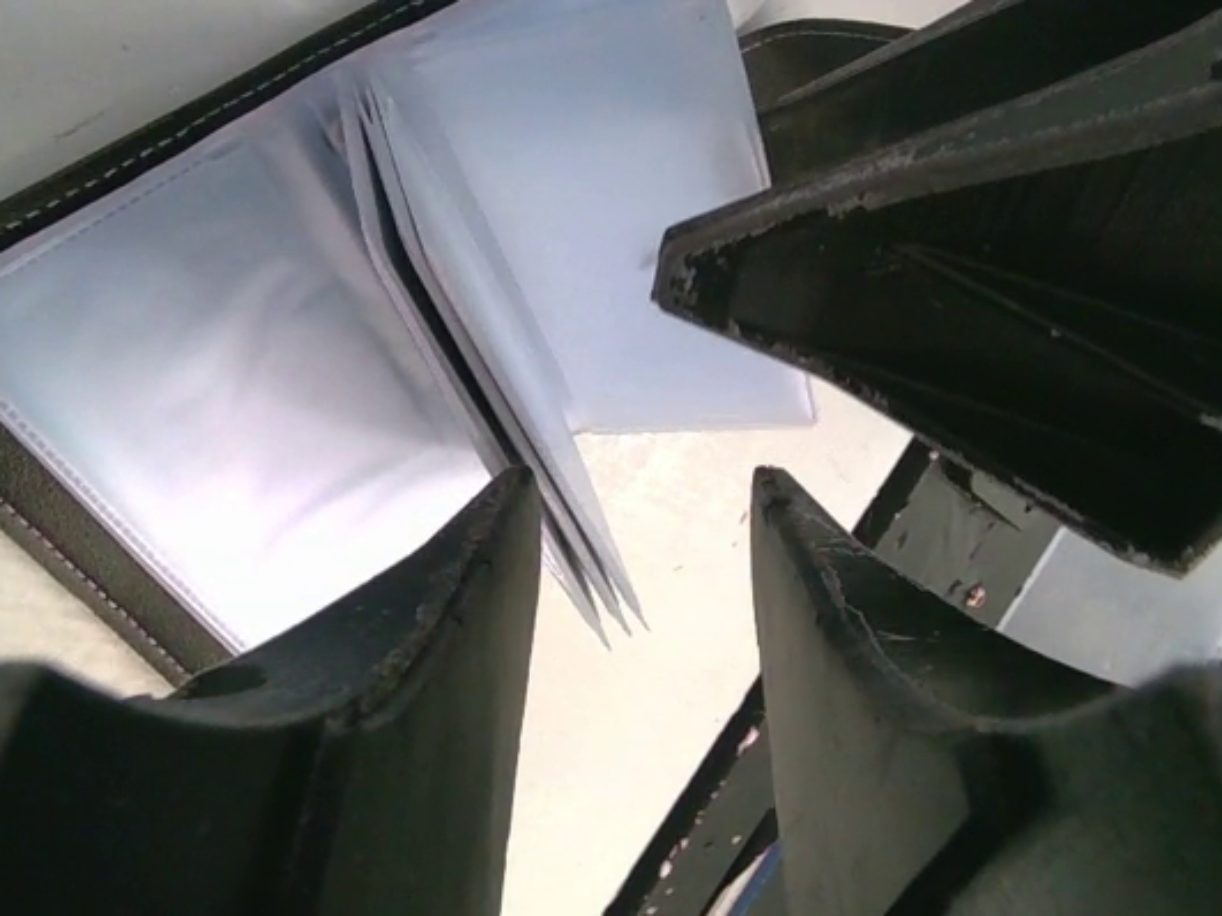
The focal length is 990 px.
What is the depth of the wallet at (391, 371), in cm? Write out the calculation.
Real size ≈ 13.9 cm
Endpoints: (40, 558), (764, 174)
Size in pixels = √((764 − 40)² + (558 − 174)²) = 820 px
Depth = focal length × real size / size in pixels = 990 × 13.9 / 820 = 16.8 cm
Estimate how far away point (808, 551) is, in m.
0.105
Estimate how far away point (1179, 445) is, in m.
0.128
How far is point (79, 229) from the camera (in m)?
0.151
